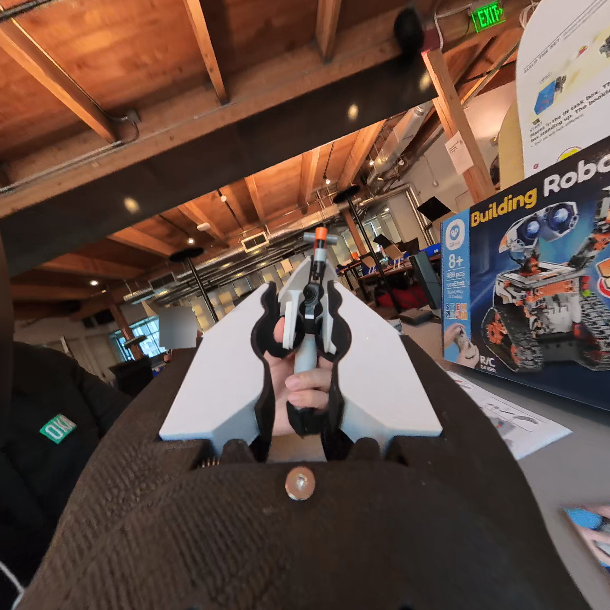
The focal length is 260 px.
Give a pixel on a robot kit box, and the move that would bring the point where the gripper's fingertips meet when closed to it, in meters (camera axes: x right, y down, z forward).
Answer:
(528, 290), offset (0.238, -0.002, 0.117)

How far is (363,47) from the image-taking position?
2.906m

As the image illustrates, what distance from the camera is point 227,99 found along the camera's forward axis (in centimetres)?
278.4

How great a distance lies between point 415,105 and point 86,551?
13.634ft

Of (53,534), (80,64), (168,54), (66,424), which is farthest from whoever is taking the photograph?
(168,54)

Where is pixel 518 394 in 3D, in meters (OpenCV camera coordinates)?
(0.247, 0.104, 0.296)

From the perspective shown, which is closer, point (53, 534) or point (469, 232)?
point (53, 534)

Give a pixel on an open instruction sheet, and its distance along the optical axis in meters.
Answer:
(505, 425), 0.264 meters

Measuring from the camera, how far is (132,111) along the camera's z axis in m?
2.689

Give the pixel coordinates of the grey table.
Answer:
(561,478)

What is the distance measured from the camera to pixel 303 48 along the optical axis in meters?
2.865

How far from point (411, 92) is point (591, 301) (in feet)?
12.672

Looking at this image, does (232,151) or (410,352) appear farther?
(232,151)

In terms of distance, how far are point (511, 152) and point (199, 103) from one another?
3491 mm

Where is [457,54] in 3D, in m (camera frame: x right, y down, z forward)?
(2.237, -3.675, 3.750)

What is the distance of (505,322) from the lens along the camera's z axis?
0.299 metres

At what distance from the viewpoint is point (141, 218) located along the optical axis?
9.474 feet

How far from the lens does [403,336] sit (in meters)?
0.093

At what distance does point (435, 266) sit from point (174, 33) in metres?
3.333

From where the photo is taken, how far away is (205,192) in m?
2.904
